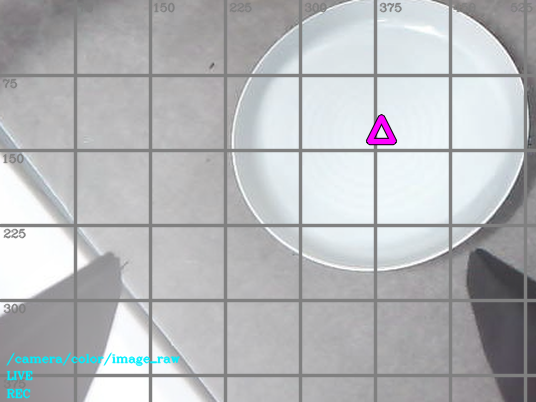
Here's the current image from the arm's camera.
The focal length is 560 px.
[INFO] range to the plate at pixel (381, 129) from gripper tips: 25.1 centimeters
